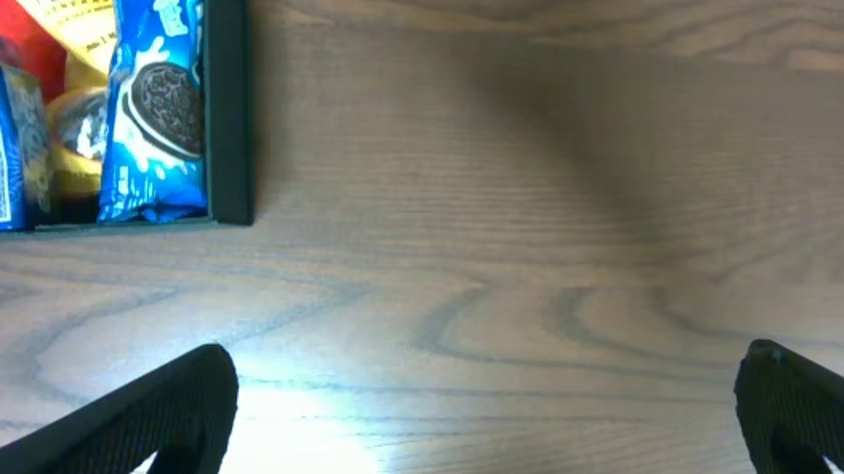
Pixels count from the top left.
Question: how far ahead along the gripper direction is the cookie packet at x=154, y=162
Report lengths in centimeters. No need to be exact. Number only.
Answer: 14

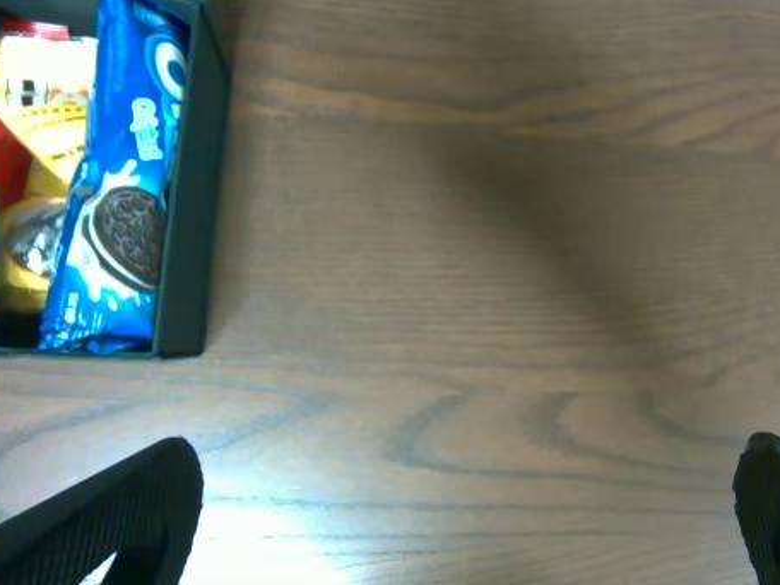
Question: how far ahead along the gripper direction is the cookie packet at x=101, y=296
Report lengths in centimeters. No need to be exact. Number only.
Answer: 15

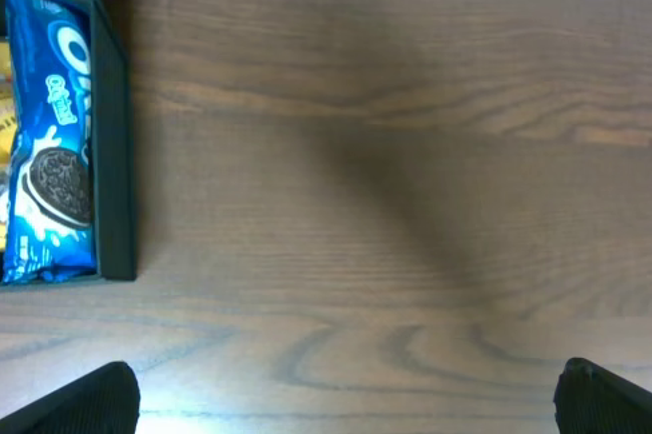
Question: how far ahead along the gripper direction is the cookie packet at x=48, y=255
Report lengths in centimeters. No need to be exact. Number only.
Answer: 13

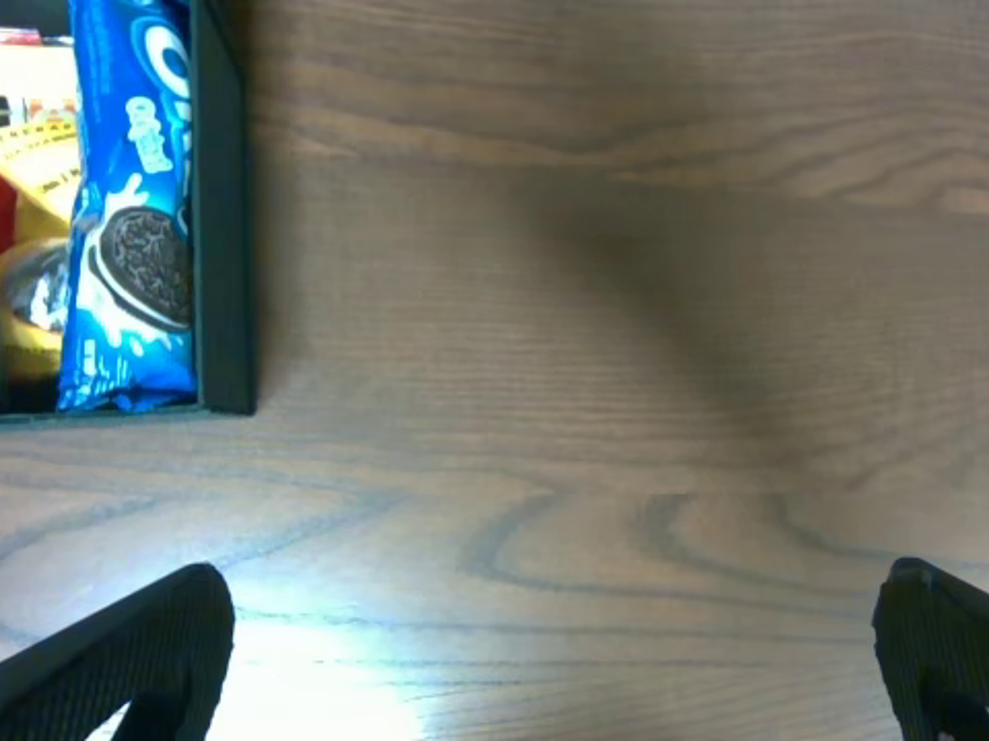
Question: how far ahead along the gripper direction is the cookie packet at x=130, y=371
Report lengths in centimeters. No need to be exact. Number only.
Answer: 14

